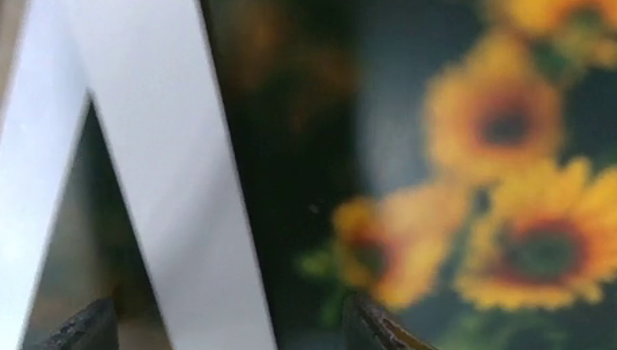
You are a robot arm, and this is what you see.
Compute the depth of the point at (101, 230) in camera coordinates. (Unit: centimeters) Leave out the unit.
13.7
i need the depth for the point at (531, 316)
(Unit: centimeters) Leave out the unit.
15.8
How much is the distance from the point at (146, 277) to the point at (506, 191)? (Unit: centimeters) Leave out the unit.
9.0
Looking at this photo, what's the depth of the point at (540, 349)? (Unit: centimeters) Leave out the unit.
16.1
